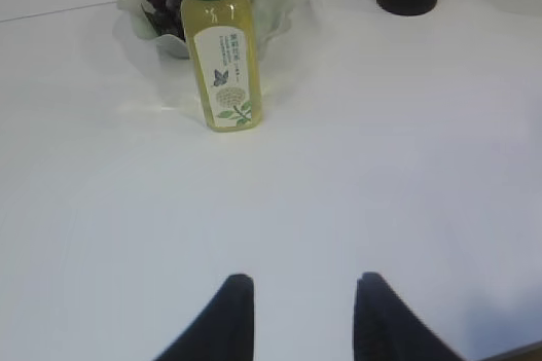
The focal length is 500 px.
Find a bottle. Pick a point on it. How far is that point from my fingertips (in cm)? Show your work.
Where the fingertips would meet: pixel (302, 308), depth ~ 12.0 cm
Bottle: pixel (216, 9), depth ~ 42.4 cm
Forward = object depth - fingertip depth = 42.4 - 12.0 = 30.4 cm
Right of the fingertips ~ -6.6 cm
Down from the fingertips ~ -17.0 cm
Straight-line distance = sqrt(forward**2 + right**2 + down**2) = sqrt(30.4**2 + (-6.6)**2 + (-17.0)**2) = 35.5 cm
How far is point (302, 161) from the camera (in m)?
0.496
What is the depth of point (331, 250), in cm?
43.1
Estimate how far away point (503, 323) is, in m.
0.387
